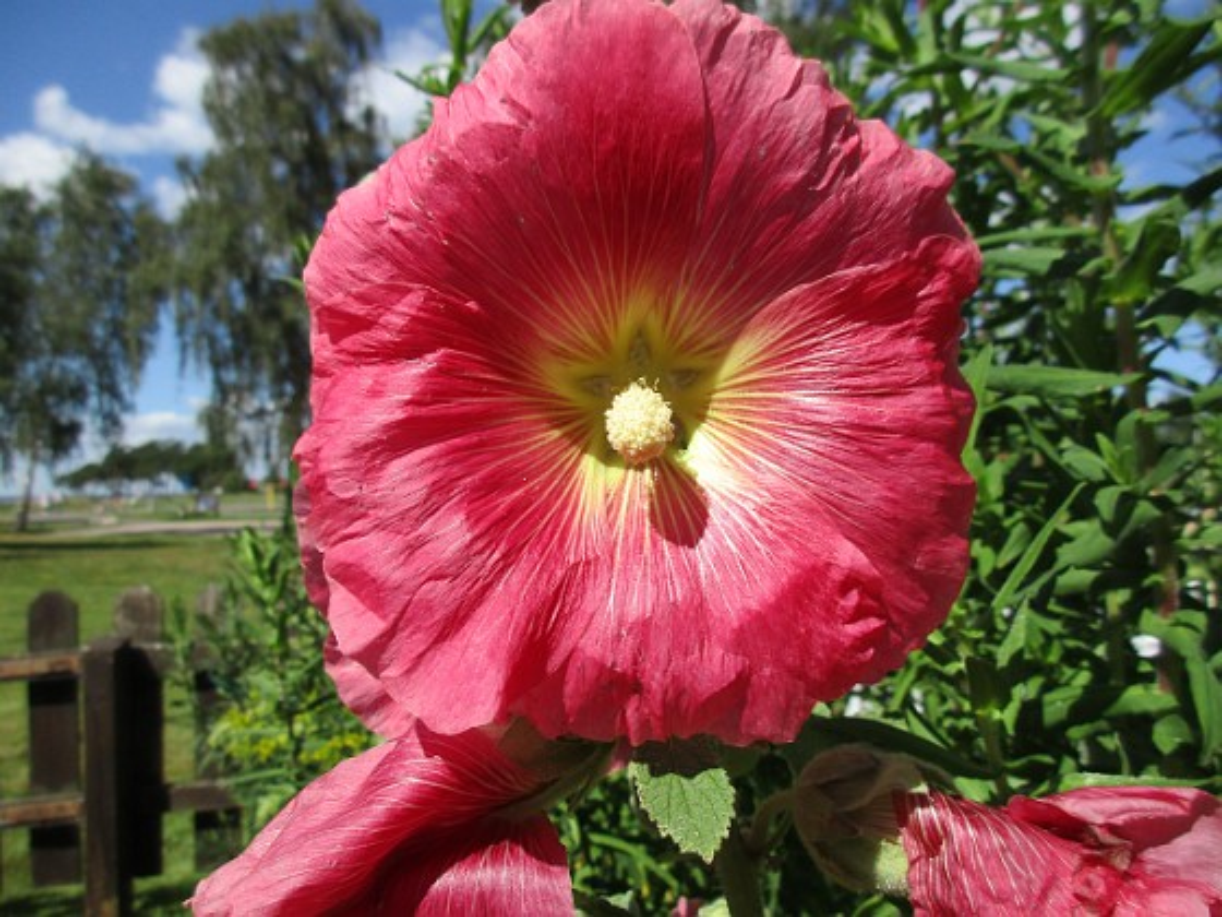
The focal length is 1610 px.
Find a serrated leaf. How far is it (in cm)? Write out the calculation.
Location: (1055, 380)
Opposite edges: (989, 378), (1135, 380)
Apparent size = √((1135 - 989)² + (380 - 378)²) = 146 px
Physical size ≈ 4.2 cm
Distance from the camera = focal length × physical size / apparent size = 1610 × 4.2 / 146 = 46.3 cm
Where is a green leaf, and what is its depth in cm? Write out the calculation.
Location: (878, 739)
Opposite edges: (799, 734), (993, 773)
Apparent size = √((993 - 799)² + (773 - 734)²) = 198 px
Physical size ≈ 4.8 cm
Distance from the camera = focal length × physical size / apparent size = 1610 × 4.8 / 198 = 39.0 cm
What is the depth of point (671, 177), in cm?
35.1
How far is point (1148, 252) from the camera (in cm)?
46.5
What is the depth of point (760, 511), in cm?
36.3
